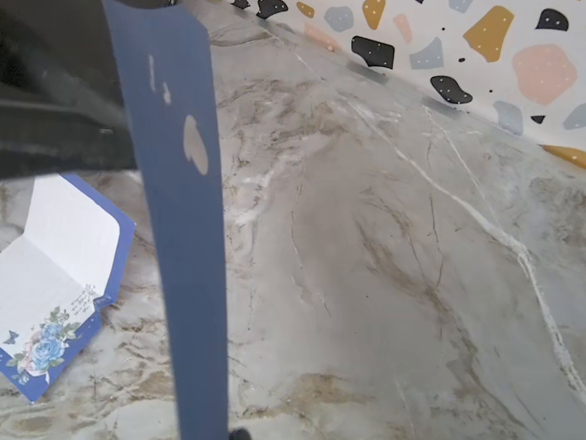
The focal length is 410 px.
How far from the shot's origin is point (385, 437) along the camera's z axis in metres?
0.313

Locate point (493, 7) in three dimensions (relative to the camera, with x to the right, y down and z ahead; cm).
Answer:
(18.8, -19.2, 43.4)

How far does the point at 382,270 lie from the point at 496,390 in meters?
0.116

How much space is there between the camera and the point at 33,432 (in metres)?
0.275

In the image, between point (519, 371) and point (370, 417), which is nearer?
point (370, 417)

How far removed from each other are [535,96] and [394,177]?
172mm

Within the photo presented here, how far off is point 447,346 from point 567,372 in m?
0.090

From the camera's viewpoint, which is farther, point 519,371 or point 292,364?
point 519,371

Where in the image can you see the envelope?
(183,208)

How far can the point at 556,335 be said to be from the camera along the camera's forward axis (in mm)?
373

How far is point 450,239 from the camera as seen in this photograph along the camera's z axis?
409 mm

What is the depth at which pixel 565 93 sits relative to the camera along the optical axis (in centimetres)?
45.9

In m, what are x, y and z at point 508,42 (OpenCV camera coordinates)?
(0.209, -0.166, 0.451)

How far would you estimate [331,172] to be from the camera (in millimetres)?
431

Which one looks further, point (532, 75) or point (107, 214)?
point (532, 75)

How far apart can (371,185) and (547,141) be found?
21.6 centimetres

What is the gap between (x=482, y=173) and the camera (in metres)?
0.454

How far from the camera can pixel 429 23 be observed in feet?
1.556
